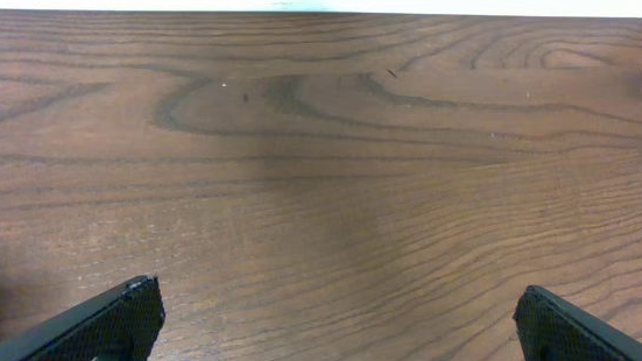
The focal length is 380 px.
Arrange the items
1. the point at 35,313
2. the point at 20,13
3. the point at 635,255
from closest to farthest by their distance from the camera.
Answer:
the point at 35,313, the point at 20,13, the point at 635,255

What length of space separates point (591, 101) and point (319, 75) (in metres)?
0.291

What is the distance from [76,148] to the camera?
270 millimetres

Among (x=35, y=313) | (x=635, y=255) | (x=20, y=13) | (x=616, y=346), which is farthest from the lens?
(x=635, y=255)

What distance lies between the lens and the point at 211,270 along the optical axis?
10.56 inches

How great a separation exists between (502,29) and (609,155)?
169 mm

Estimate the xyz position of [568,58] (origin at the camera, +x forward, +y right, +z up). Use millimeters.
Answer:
(390, 266, 131)

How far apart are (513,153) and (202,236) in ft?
0.924

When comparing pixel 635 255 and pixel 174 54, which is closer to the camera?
pixel 174 54

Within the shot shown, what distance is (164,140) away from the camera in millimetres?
284

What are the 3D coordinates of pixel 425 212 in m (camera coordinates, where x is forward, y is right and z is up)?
(0.312, 0.088, -0.027)

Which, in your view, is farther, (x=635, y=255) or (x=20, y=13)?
(x=635, y=255)

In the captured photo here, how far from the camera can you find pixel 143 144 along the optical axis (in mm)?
280

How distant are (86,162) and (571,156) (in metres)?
0.420

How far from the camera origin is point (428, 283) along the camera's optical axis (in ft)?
0.976

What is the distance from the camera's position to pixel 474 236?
316 mm

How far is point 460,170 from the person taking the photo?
0.329 metres

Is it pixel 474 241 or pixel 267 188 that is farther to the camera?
pixel 474 241

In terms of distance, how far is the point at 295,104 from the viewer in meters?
0.313

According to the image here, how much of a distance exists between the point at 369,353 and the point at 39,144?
27.5 cm

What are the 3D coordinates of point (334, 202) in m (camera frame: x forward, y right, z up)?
(0.299, 0.011, -0.017)

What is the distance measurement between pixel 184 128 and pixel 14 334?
0.165 m

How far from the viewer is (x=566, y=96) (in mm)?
377
